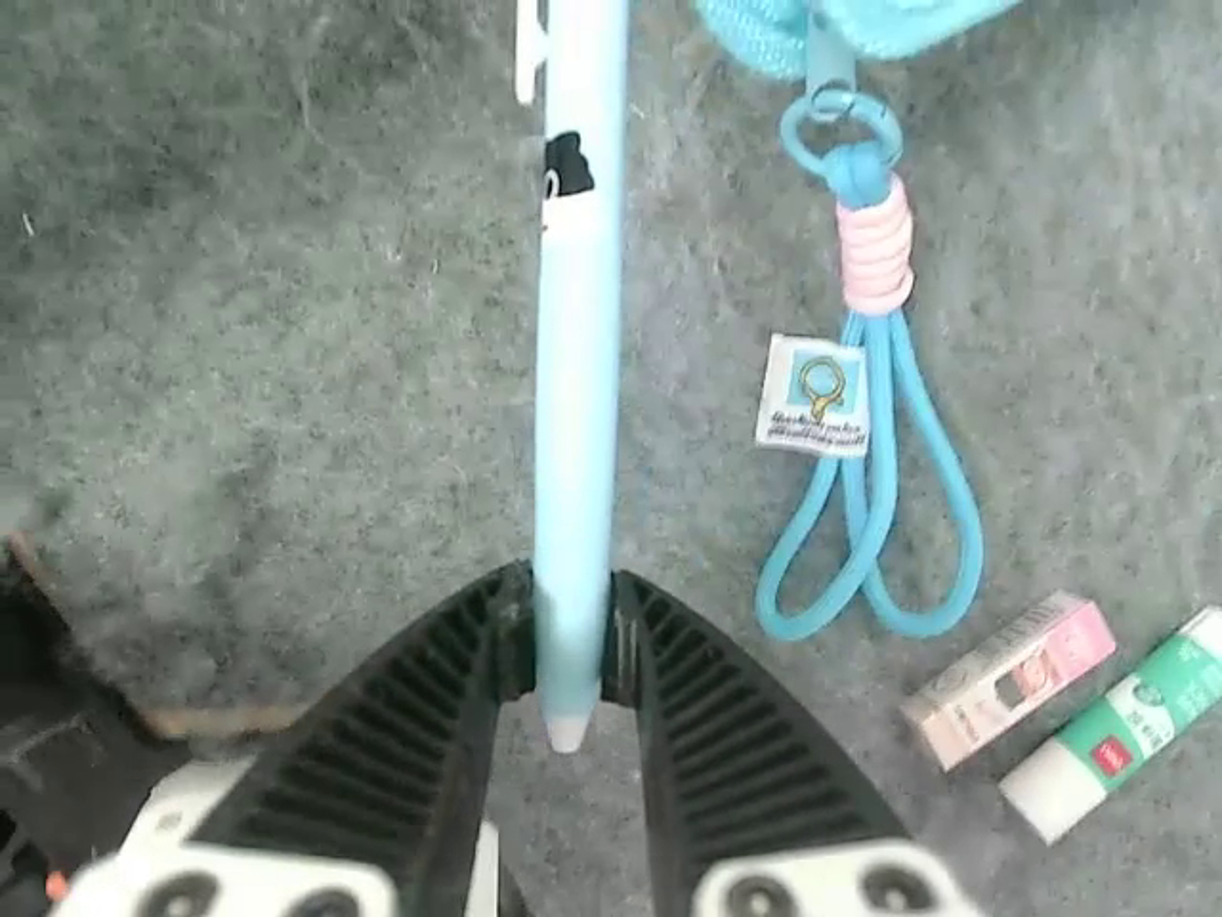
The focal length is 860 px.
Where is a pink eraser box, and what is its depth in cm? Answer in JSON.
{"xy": [1058, 640], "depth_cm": 23.8}
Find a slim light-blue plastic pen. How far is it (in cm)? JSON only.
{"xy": [596, 182], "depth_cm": 11.2}
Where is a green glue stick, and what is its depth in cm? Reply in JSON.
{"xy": [1135, 721], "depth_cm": 24.5}
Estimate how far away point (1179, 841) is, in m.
0.27
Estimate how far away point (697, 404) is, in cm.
22.5
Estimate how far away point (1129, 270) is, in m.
0.24
